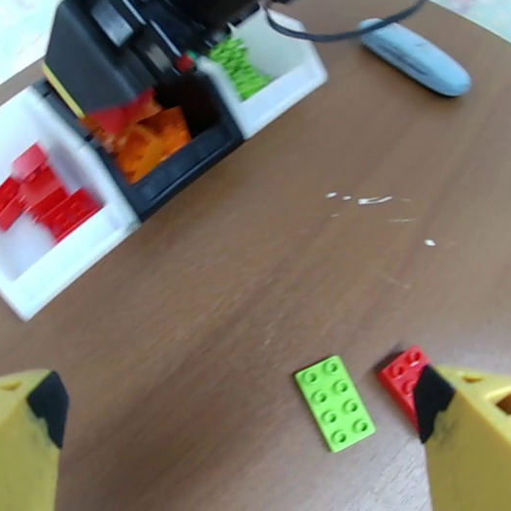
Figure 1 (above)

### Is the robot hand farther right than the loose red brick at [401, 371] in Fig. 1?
no

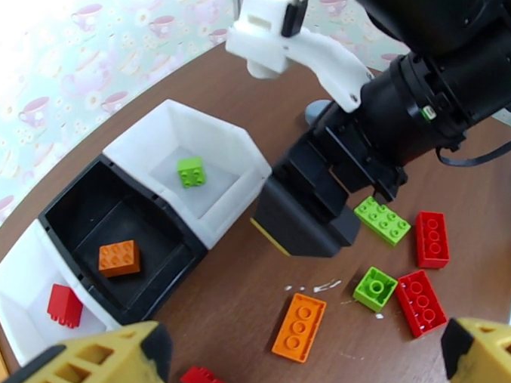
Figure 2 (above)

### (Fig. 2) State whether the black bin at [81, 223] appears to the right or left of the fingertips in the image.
left

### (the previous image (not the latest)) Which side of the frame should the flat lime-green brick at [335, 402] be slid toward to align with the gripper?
left

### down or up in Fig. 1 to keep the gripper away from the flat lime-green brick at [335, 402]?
up

